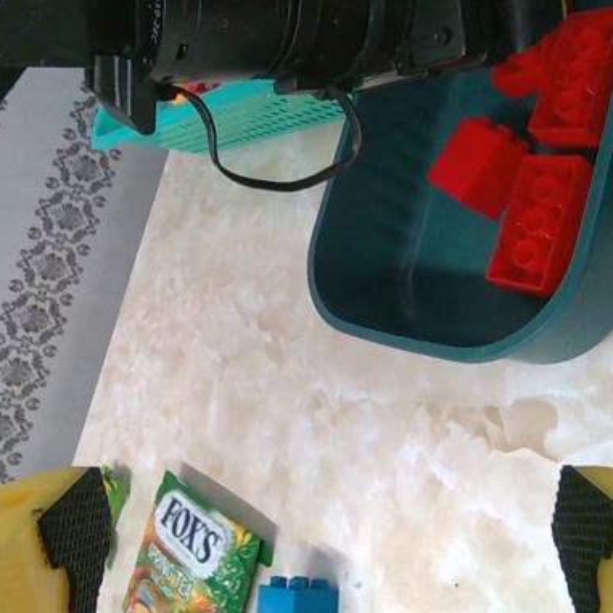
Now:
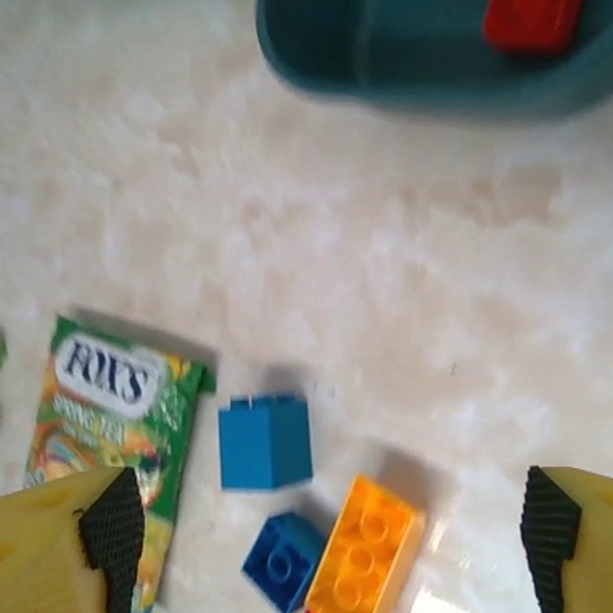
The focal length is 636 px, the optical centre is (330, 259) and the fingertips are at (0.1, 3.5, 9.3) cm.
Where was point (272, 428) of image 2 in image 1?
[296, 612]
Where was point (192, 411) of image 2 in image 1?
[249, 580]
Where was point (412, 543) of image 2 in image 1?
out of view
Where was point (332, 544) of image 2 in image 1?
out of view
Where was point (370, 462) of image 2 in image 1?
out of view
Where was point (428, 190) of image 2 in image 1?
[450, 407]
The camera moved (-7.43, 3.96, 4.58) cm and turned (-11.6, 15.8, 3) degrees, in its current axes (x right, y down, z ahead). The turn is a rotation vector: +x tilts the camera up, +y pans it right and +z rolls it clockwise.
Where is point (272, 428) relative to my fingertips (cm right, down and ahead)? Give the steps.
In image 1: (296, 612)
Lens distortion: small
Without the rotation = (296, 612) rotated by (11.6, -15.8, -3) degrees = (138, 476)
Disparity in x = 138 - 272 = -134 px
Pixels from centre = 138 - 330 = -192 px
Depth = (focal length · move right - pixels from centre · move ahead) / disparity = (636 · (-7.43) - (-192) · 4.58) / (-134) = (-4725.48 - (-879.36)) / (-134) = -3846.12 / (-134) = 28.7 cm
Right of the camera = (x - centre x) · depth / focal length = (272 - 330) · 28.7 / 636 = -2.6 cm
Down from the camera = (y - centre y) · depth / focal length = (428 - 259) · 28.7 / 636 = 7.6 cm
Offset = (right, down, depth) - fingertips = (-2.6, 7.6, 28.7) - (0.1, 3.5, 9.3) = (-2.7, 4.1, 19.4) cm
Between the fingers? no
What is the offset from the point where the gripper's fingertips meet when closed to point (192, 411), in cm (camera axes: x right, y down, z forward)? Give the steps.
In image 1: (249, 580)
Lens distortion: small
Without the rotation = (249, 580) rotated by (11.6, -15.8, -3) degrees = (87, 455)
Disparity in x = 87 - 192 = -105 px
Pixels from centre = 87 - 330 = -243 px
Depth = (focal length · move right - pixels from centre · move ahead) / disparity = (636 · (-7.43) - (-243) · 4.58) / (-105) = (-4725.48 - (-1112.94)) / (-105) = -3612.54 / (-105) = 34.4 cm
Right of the camera = (x - centre x) · depth / focal length = (192 - 330) · 34.4 / 636 = -7.5 cm
Down from the camera = (y - centre y) · depth / focal length = (411 - 259) · 34.4 / 636 = 8.2 cm
Offset = (right, down, depth) - fingertips = (-7.5, 8.2, 34.4) - (0.1, 3.5, 9.3) = (-7.6, 4.7, 25.1) cm
Between the fingers? no
